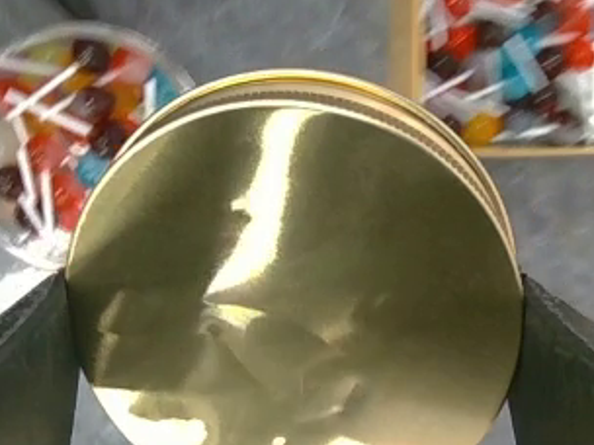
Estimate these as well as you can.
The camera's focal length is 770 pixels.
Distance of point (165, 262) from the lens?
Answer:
The depth is 0.133m.
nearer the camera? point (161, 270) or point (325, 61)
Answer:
That's point (161, 270).
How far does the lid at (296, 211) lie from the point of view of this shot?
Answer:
It's 0.126m away.
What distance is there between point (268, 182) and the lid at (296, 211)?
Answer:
approx 0.007m
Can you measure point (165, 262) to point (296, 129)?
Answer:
It comes to 0.033m.
